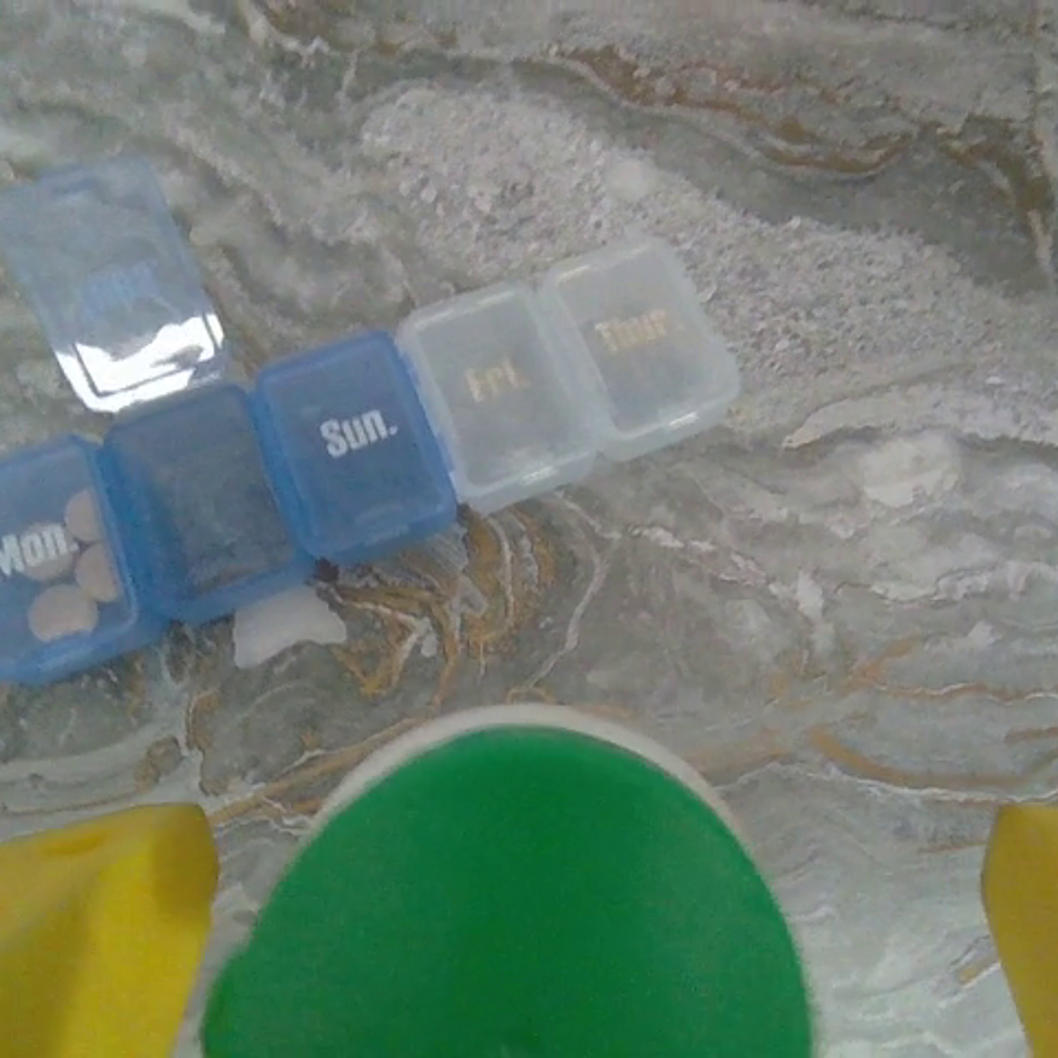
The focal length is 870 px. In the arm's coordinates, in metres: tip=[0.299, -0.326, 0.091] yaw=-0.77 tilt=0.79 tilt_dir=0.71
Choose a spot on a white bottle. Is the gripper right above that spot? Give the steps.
White bottle: pixel (510, 893)
Spot straight below the gripper: (598, 855)
Gap right in the image ~ -0.009 m
Gap up in the image ~ -0.003 m
Image right, in the arm's axes = (cos(yaw), sin(yaw)) = (cos(-0.77), sin(-0.77)) = (0.718, -0.696)
Image up, in the arm's axes = (-sin(yaw), cos(yaw)) = (0.696, 0.718)
Move = gap right * image right + gap up * image up = -0.009 * (0.718, -0.696) + (-0.003) * (0.696, 0.718) = (-0.009, 0.004) m
New position = tip + move = (0.299, -0.326) + (-0.009, 0.004) = (0.290, -0.322) m
Length of the move = sqrt((-0.009)**2 + 0.004**2) = 0.010 m
Lined up (within 0.02 m)? 0.010 < 0.02, so yes
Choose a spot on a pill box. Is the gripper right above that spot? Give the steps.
Pill box: pixel (344, 452)
Spot straight below the gripper: (598, 855)
Gap right in the image ~ -0.041 m
Gap up in the image ~ 0.067 m
Image right, in the arm's axes = (cos(yaw), sin(yaw)) = (cos(-0.77), sin(-0.77)) = (0.718, -0.696)
Image up, in the arm's axes = (-sin(yaw), cos(yaw)) = (0.696, 0.718)
Move = gap right * image right + gap up * image up = -0.041 * (0.718, -0.696) + 0.067 * (0.696, 0.718) = (0.017, 0.077) m
New position = tip + move = (0.299, -0.326) + (0.017, 0.077) = (0.316, -0.249) m
Length of the move = sqrt(0.017**2 + 0.077**2) = 0.079 m
Lined up (within 0.02 m)? 0.079 >= 0.02, so no
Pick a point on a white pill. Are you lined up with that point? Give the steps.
White pill: pixel (289, 633)
Spot straight below the gripper: (598, 855)
Gap right in the image ~ -0.054 m
Gap up in the image ~ 0.040 m
Image right, in the arm's axes = (cos(yaw), sin(yaw)) = (cos(-0.77), sin(-0.77)) = (0.718, -0.696)
Image up, in the arm's axes = (-sin(yaw), cos(yaw)) = (0.696, 0.718)
Move = gap right * image right + gap up * image up = -0.054 * (0.718, -0.696) + 0.040 * (0.696, 0.718) = (-0.011, 0.066) m
New position = tip + move = (0.299, -0.326) + (-0.011, 0.066) = (0.288, -0.260) m
Length of the move = sqrt((-0.011)**2 + 0.066**2) = 0.067 m
Lined up (within 0.02 m)? 0.067 >= 0.02, so no
